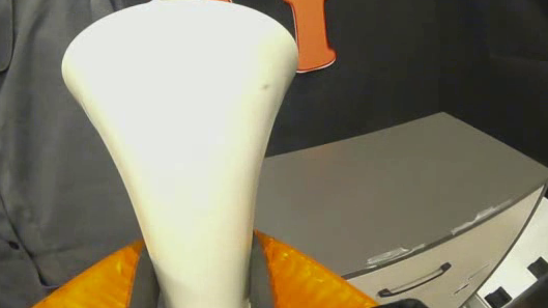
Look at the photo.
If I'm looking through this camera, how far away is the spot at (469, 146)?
Close to 545 mm.
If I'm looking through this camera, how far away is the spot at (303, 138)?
Close to 1179 mm.
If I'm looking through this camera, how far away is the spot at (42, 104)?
Close to 293 mm.
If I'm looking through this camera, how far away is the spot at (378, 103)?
Close to 1236 mm.
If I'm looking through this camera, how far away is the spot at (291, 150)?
Close to 1182 mm.
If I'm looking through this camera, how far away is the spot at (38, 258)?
Close to 357 mm.
